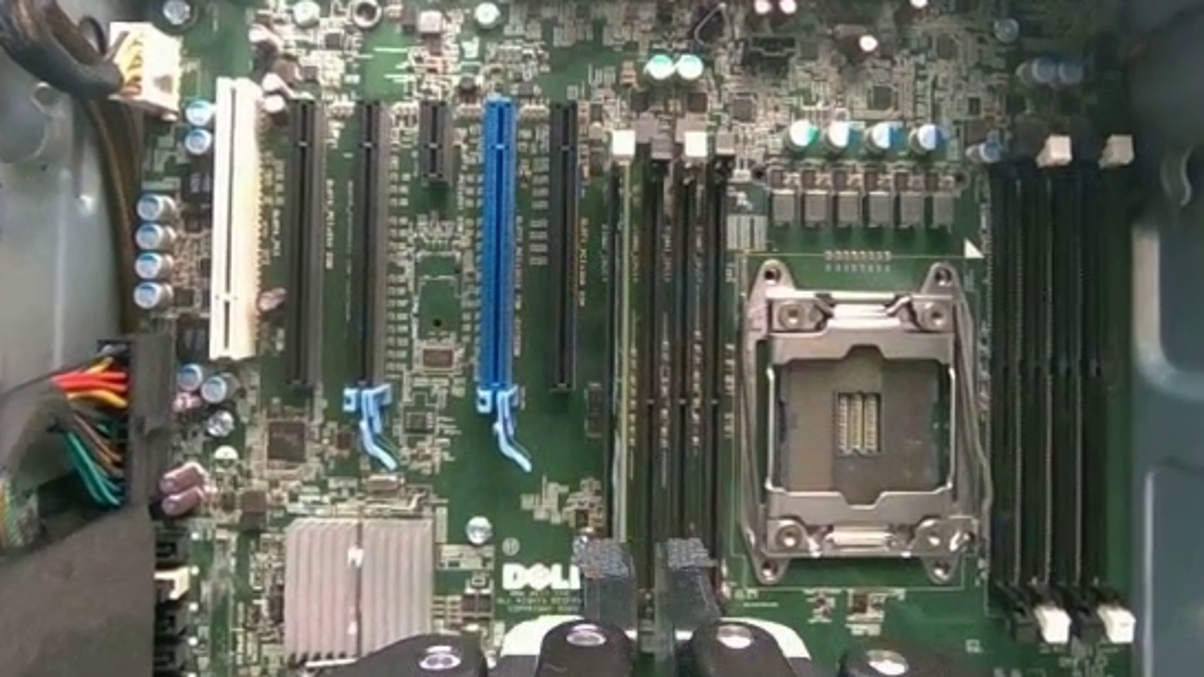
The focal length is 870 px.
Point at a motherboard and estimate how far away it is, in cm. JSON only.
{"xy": [530, 267], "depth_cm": 28.1}
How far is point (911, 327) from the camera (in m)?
0.280
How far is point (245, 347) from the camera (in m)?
0.268
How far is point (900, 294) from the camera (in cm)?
28.2
